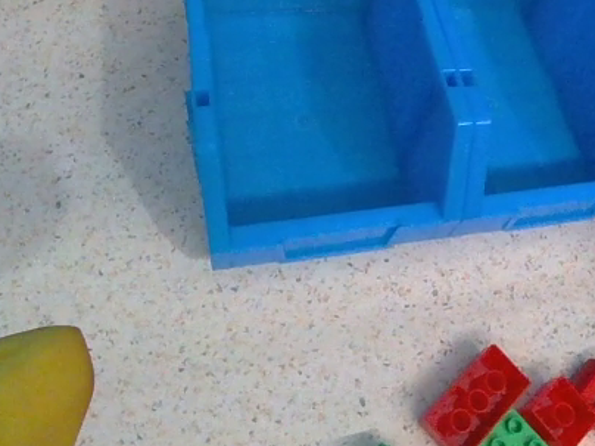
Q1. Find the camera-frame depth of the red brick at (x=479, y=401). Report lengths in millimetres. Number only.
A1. 339

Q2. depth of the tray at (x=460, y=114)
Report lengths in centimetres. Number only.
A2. 32.6

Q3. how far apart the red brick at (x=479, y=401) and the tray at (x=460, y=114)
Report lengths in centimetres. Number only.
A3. 17.1

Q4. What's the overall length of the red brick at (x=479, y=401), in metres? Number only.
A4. 0.066

